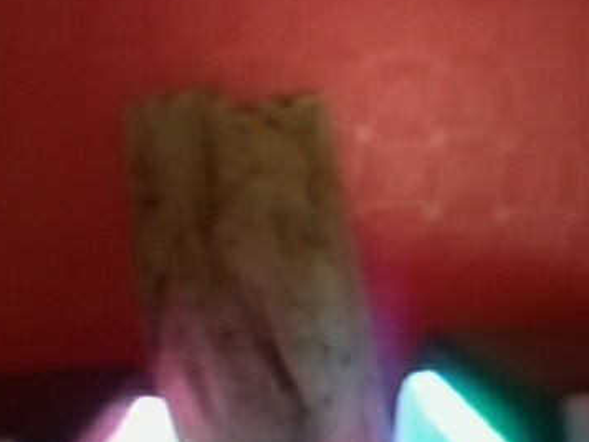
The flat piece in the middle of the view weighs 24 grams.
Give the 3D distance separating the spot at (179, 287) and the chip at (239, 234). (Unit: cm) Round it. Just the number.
1
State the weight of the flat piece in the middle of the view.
It weighs 24 grams.
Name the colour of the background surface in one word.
Red
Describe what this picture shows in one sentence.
A blurry close-up shows a flat, roughly rectangular tan-brown piece with dark specks and a rough end against a red surface, with bright glowing spots at the bottom edge.
